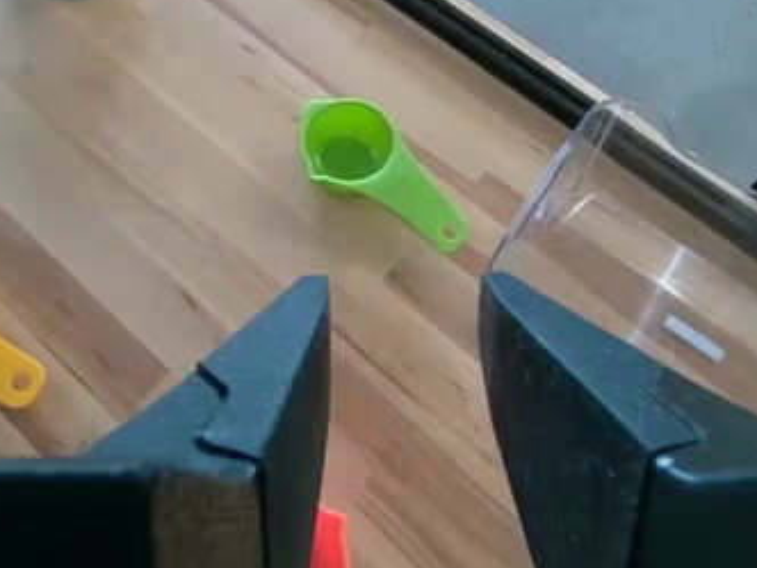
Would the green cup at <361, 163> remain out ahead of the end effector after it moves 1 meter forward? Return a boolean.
false

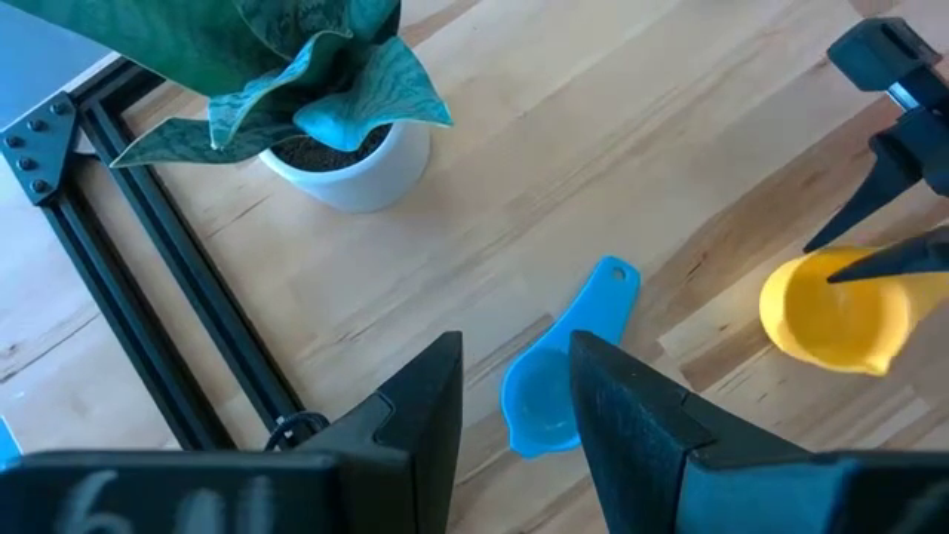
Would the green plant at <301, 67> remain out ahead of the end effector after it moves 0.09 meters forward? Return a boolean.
false

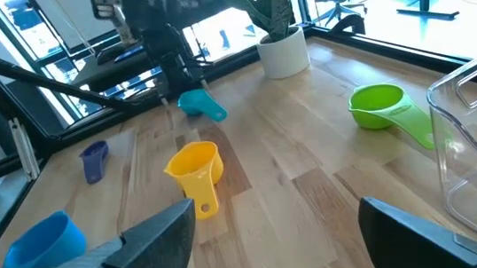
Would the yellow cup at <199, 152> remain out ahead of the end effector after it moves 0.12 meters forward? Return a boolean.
true

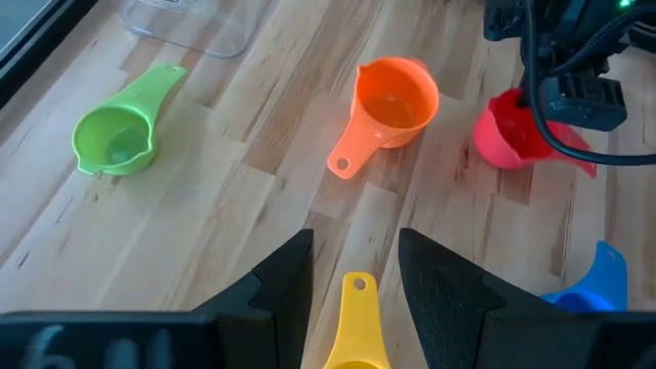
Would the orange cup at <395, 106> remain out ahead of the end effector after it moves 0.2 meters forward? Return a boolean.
true

